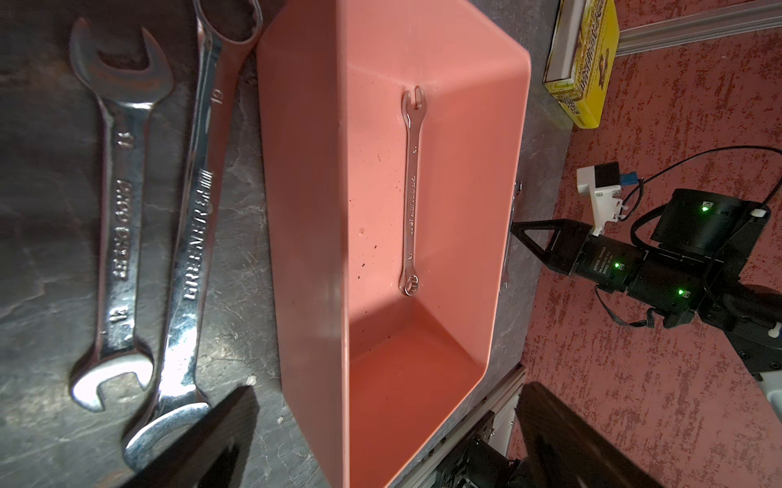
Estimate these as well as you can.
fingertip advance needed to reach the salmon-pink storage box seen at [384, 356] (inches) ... 5
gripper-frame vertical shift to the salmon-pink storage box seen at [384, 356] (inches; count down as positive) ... 4
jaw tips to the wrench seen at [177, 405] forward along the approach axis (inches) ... 1
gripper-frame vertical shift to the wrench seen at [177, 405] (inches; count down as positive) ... 2
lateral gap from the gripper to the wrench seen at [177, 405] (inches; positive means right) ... -4
